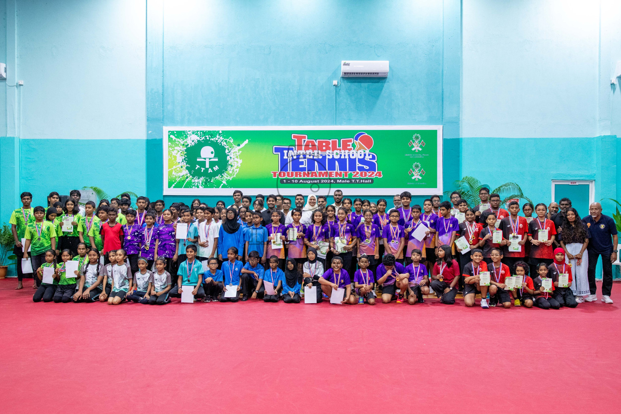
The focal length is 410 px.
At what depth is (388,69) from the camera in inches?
404

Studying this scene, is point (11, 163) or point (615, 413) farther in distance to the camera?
point (11, 163)

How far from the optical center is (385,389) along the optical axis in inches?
138

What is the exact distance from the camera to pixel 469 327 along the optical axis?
5480 millimetres

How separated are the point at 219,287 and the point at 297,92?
218 inches

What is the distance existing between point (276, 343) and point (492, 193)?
6992mm

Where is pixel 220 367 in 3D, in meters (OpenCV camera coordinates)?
(-0.87, 1.56, 3.99)

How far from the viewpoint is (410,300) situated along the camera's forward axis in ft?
22.8

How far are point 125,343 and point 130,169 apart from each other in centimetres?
675

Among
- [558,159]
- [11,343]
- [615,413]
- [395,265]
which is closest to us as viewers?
[615,413]

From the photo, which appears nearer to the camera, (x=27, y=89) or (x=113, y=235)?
(x=113, y=235)

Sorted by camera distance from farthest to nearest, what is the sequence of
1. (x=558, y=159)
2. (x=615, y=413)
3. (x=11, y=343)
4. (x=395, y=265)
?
(x=558, y=159) → (x=395, y=265) → (x=11, y=343) → (x=615, y=413)

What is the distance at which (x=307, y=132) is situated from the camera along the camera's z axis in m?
10.4

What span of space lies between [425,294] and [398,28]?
6873mm

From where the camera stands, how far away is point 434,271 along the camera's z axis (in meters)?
7.33

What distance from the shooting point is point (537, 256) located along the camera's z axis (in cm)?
725

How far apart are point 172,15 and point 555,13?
9684 millimetres

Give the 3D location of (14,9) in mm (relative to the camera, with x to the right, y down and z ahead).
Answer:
(-7574, -5058, 10539)

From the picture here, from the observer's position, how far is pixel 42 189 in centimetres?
1055

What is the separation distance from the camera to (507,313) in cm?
632

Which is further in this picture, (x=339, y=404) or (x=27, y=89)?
(x=27, y=89)

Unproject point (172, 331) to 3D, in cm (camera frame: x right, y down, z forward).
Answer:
(-176, 158, 524)

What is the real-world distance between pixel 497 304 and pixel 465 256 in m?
0.95
